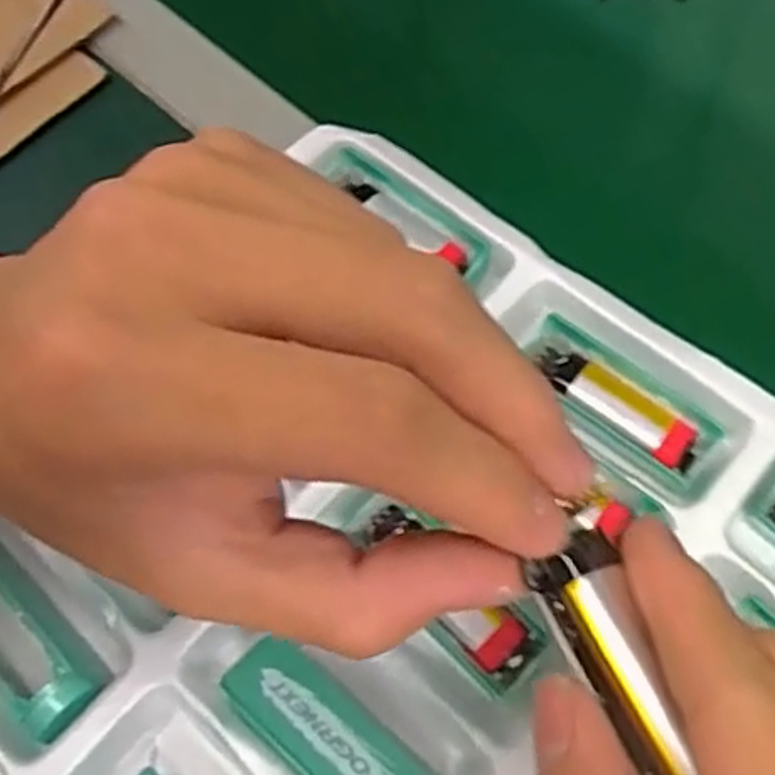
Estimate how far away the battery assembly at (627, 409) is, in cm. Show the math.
Edge pixels: (541, 349), (693, 457)
Real span ~ 7.0 cm
Span in pixels = sqrt((693 - 541)**2 + (457 - 349)**2) = 186 px
Focal length ~ 980 px
Distance = focal length * real span / span in pixels = 980 * 7.0 / 186 = 36.9 cm
